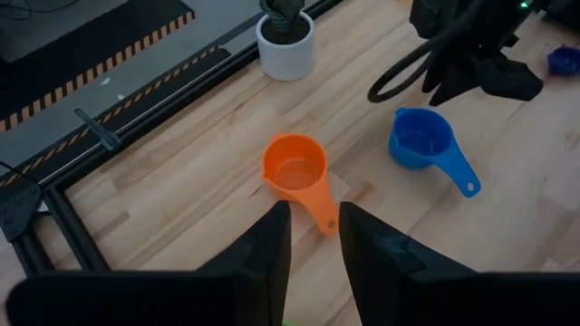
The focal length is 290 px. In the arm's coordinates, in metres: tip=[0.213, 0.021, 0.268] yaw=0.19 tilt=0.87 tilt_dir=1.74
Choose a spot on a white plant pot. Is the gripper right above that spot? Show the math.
White plant pot: at (288, 60)
Going straight down, the gripper lands at: (296, 296)
Error right in the image: about -0.011 m
Error up in the image: about 0.345 m
Image right, in the arm's axes = (cos(yaw), sin(yaw)) = (cos(0.19), sin(0.19)) = (0.982, 0.189)
Image up, in the arm's axes = (-sin(yaw), cos(yaw)) = (-0.189, 0.982)
Move = error right * image right + error up * image up = -0.011 * (0.982, 0.189) + 0.345 * (-0.189, 0.982) = (-0.076, 0.337) m
Goal = tip + move = (0.213, 0.021) + (-0.076, 0.337) = (0.137, 0.358) m
Distance to move = sqrt((-0.076)^2 + 0.337^2) = 0.345 m
Lined up (within 0.02 m)? 0.345 >= 0.02, so no
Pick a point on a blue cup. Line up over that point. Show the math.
Blue cup: at (423, 146)
Going straight down, the gripper lands at: (296, 296)
Error right in the image: about 0.193 m
Error up in the image: about 0.206 m
Image right, in the arm's axes = (cos(yaw), sin(yaw)) = (cos(0.19), sin(0.19)) = (0.982, 0.189)
Image up, in the arm's axes = (-sin(yaw), cos(yaw)) = (-0.189, 0.982)
Move = error right * image right + error up * image up = 0.193 * (0.982, 0.189) + 0.206 * (-0.189, 0.982) = (0.151, 0.239) m
Goal = tip + move = (0.213, 0.021) + (0.151, 0.239) = (0.364, 0.260) m
Distance to move = sqrt(0.151^2 + 0.239^2) = 0.283 m
Already lined up (within 0.02 m)? 0.283 >= 0.02, so no
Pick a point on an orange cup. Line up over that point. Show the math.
Orange cup: at (294, 167)
Going straight down, the gripper lands at: (296, 296)
Error right in the image: about -0.001 m
Error up in the image: about 0.173 m
Image right, in the arm's axes = (cos(yaw), sin(yaw)) = (cos(0.19), sin(0.19)) = (0.982, 0.189)
Image up, in the arm's axes = (-sin(yaw), cos(yaw)) = (-0.189, 0.982)
Move = error right * image right + error up * image up = -0.001 * (0.982, 0.189) + 0.173 * (-0.189, 0.982) = (-0.034, 0.170) m
Goal = tip + move = (0.213, 0.021) + (-0.034, 0.170) = (0.179, 0.191) m
Distance to move = sqrt((-0.034)^2 + 0.170^2) = 0.173 m
Already lined up (within 0.02 m)? 0.173 >= 0.02, so no
